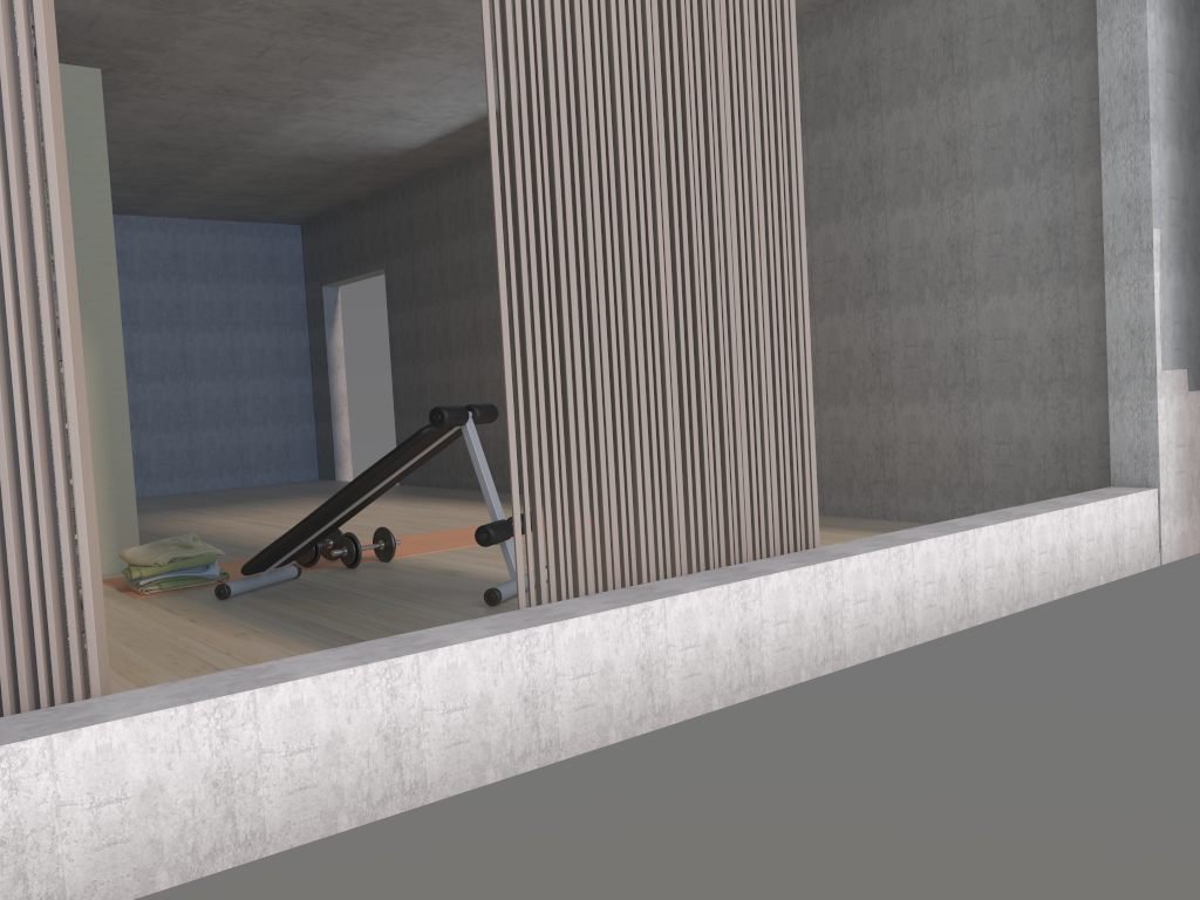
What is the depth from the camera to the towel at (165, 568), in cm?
471.4
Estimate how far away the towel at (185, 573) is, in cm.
473.8
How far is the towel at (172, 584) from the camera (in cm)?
475.9
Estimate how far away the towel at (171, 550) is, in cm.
473.8
